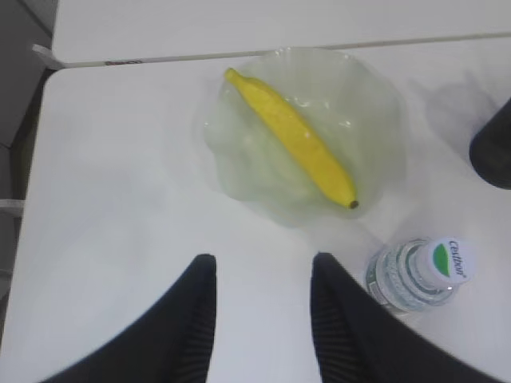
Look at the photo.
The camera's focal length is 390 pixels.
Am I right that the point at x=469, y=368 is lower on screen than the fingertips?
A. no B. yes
B
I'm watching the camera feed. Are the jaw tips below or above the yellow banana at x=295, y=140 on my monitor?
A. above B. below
B
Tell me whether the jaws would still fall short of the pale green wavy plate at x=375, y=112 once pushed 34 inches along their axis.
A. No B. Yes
A
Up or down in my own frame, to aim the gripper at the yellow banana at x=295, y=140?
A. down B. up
A
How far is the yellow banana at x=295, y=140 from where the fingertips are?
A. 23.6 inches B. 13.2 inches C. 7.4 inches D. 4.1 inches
B
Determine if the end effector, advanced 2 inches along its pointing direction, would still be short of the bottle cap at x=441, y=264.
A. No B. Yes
B
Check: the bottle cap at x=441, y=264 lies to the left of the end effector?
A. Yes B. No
B
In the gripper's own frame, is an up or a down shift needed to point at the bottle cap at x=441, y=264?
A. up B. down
B
